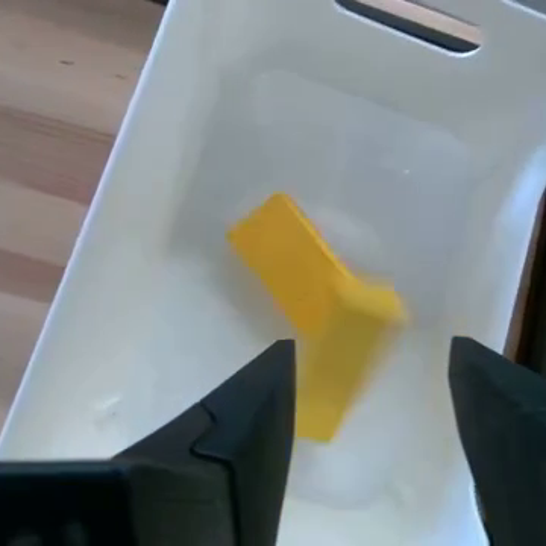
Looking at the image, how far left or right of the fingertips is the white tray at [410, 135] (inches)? Close to 1.1 in to the right.
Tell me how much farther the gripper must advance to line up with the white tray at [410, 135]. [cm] 15.0 cm more.
